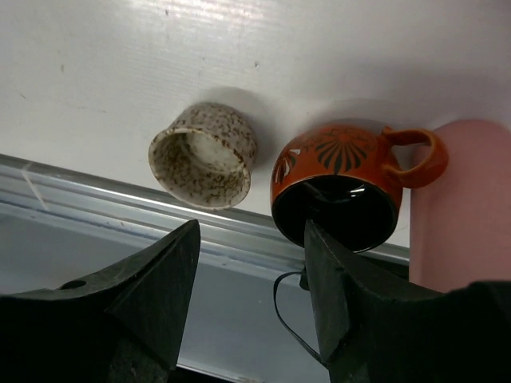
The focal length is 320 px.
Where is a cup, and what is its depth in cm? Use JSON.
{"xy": [203, 155], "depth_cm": 24.5}
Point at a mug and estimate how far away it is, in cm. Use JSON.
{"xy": [338, 177], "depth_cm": 16.4}
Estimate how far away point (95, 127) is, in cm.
25.9
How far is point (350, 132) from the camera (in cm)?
18.2
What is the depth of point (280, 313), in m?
0.404
